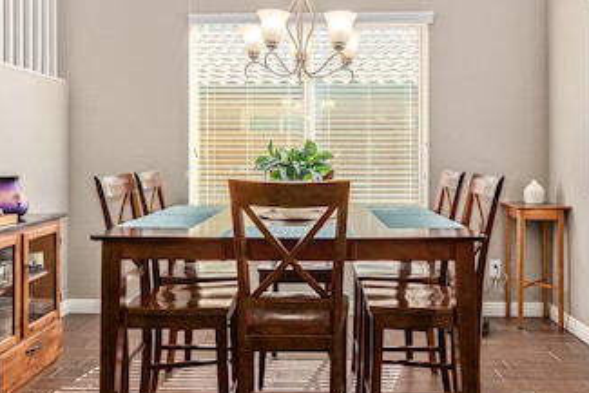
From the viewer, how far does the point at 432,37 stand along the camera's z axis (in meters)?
4.78

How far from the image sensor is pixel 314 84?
4.90 m

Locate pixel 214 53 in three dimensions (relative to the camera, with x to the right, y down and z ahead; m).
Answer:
(-0.56, -1.01, 4.90)

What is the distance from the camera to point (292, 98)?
16.2 feet

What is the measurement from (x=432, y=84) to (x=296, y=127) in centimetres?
99

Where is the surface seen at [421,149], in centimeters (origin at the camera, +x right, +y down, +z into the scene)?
(89, -33, 488)

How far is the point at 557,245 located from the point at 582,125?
31.3 inches

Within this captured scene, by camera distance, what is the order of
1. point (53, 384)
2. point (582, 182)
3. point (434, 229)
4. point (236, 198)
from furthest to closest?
point (582, 182), point (53, 384), point (434, 229), point (236, 198)

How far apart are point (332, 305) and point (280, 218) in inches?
30.1

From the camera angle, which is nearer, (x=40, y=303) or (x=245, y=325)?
(x=245, y=325)

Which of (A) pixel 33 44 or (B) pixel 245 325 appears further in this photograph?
(A) pixel 33 44

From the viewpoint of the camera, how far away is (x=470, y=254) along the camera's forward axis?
2.37m

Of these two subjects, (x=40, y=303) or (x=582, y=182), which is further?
(x=582, y=182)

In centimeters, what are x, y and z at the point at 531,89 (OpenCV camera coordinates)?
(164, -74, 478)

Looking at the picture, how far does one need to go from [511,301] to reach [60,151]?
3.25 metres

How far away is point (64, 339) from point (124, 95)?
1686 mm

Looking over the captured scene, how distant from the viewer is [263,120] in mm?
4940

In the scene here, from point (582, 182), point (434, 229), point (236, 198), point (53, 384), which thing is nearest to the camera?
point (236, 198)

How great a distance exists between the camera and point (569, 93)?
440cm

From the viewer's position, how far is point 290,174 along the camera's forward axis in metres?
2.94

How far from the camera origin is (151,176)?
12.0ft

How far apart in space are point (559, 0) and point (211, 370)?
3.20m

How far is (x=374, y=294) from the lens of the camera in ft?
9.22
